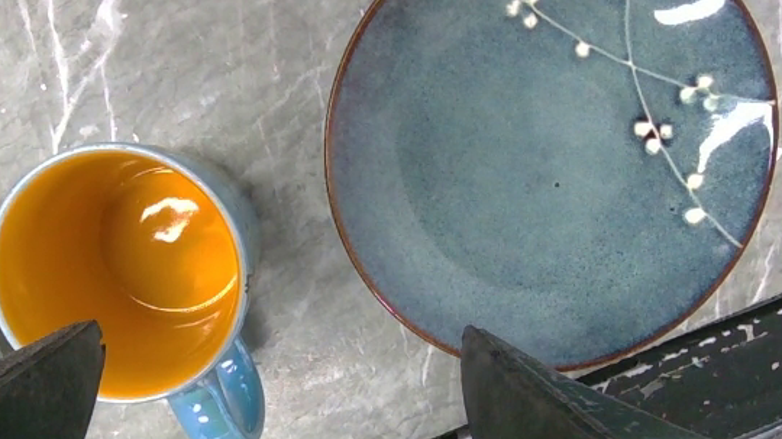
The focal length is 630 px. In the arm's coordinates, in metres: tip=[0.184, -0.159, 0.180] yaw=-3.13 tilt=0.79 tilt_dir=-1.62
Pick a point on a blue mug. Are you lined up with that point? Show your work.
Blue mug: at (123, 235)
Where the gripper would land if lowered vertically: (271, 264)
Gap right in the image ≈ -0.072 m
Gap up in the image ≈ 0.015 m
Image right, in the arm's axes = (cos(yaw), sin(yaw)) = (cos(-3.13), sin(-3.13)) = (-1.000, -0.012)
Image up, in the arm's axes = (-sin(yaw), cos(yaw)) = (0.012, -1.000)
Move = gap right × image right + gap up × image up = -0.072 × (-1.000, -0.012) + 0.015 × (0.012, -1.000) = (0.072, -0.014) m
Goal = tip + move = (0.184, -0.159) + (0.072, -0.014) = (0.256, -0.173) m
Distance to move = √(0.072² + (-0.014)²) = 0.073 m
Lined up (within 0.02 m)? 0.073 ≥ 0.02, so no
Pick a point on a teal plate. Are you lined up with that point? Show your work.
Teal plate: at (555, 115)
Where the gripper would land if lowered vertically: (271, 264)
Gap right in the image ≈ 0.138 m
Gap up in the image ≈ 0.075 m
Image right, in the arm's axes = (cos(yaw), sin(yaw)) = (cos(-3.13), sin(-3.13)) = (-1.000, -0.012)
Image up, in the arm's axes = (-sin(yaw), cos(yaw)) = (0.012, -1.000)
Move = gap right × image right + gap up × image up = 0.138 × (-1.000, -0.012) + 0.075 × (0.012, -1.000) = (-0.137, -0.077) m
Goal = tip + move = (0.184, -0.159) + (-0.137, -0.077) = (0.047, -0.236) m
Distance to move = √((-0.137)² + (-0.077)²) = 0.157 m
Lined up (within 0.02 m)? 0.157 ≥ 0.02, so no
